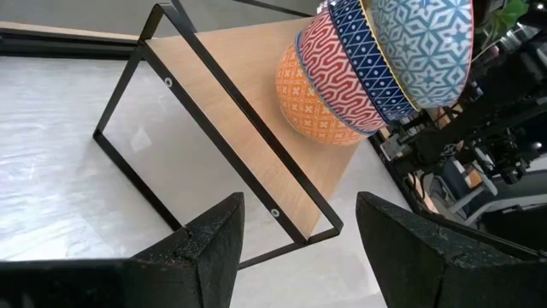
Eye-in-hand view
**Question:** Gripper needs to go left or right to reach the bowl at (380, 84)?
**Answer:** right

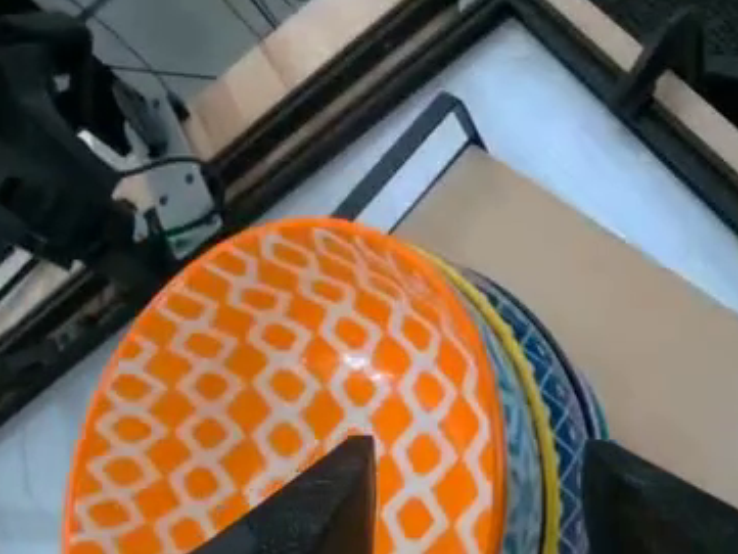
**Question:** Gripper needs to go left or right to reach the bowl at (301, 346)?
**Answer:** left

